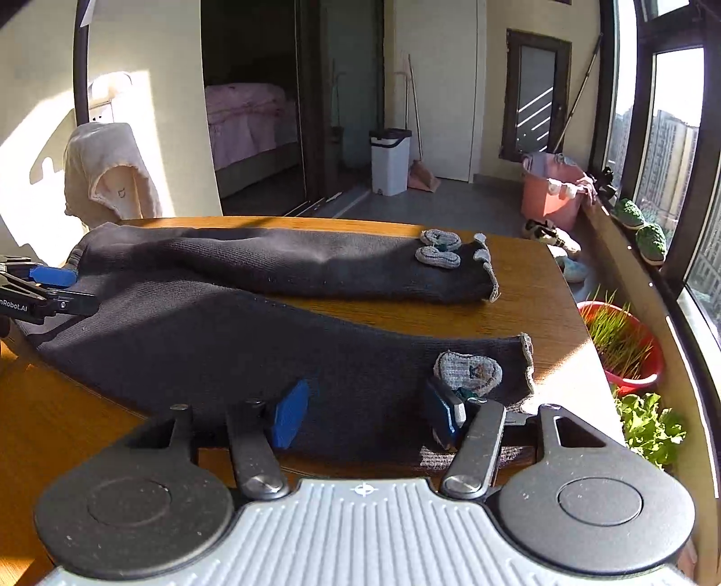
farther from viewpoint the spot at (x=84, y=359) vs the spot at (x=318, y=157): The spot at (x=318, y=157).
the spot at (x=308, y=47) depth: 45.2 inches.
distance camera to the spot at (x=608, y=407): 5.9 inches.
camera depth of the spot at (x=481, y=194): 76.0 inches.
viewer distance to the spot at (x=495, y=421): 3.2 inches.
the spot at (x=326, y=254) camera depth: 10.3 inches.
